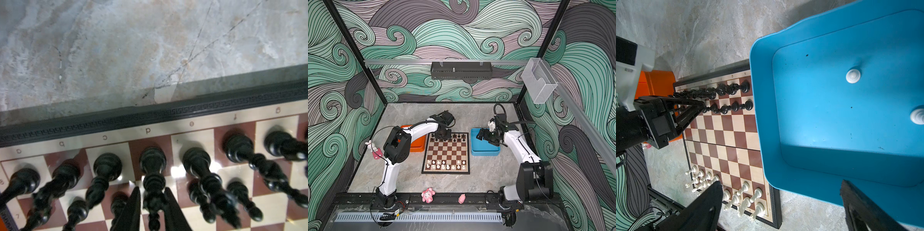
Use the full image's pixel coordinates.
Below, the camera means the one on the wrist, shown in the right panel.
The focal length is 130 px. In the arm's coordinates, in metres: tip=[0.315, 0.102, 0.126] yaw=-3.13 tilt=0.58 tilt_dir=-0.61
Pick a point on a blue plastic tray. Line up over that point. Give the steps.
Blue plastic tray: pixel (764, 90)
Going straight down, the gripper lands at: (816, 138)
Error right in the picture ≈ -0.068 m
Error up in the picture ≈ 0.068 m
Picture right, in the arm's axes = (cos(yaw), sin(yaw)) = (cos(-3.13), sin(-3.13)) = (-1.000, -0.012)
Picture up, in the arm's axes = (-sin(yaw), cos(yaw)) = (0.012, -1.000)
Move = error right × picture right + error up × picture up = -0.068 × (-1.000, -0.012) + 0.068 × (0.012, -1.000) = (0.069, -0.067) m
Target = tip + move = (0.315, 0.102) + (0.069, -0.067) = (0.384, 0.035) m
Length of the move = √(0.069² + (-0.067)²) = 0.096 m
Already lined up (within 0.02 m)? 0.096 ≥ 0.02, so no
